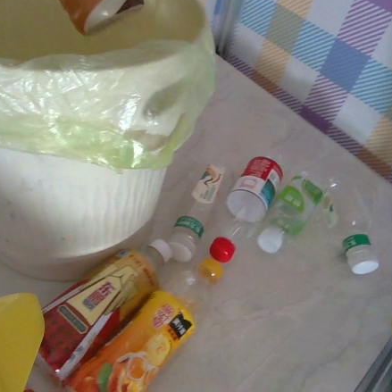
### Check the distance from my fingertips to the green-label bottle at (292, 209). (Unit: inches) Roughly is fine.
17 in

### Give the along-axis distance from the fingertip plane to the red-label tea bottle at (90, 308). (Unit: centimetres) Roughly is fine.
19 cm

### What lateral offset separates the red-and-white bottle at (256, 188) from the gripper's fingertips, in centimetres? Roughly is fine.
right: 6 cm

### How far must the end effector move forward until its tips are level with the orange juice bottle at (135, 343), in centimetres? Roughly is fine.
17 cm

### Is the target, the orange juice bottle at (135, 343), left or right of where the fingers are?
left

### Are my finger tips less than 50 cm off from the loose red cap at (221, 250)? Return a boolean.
true

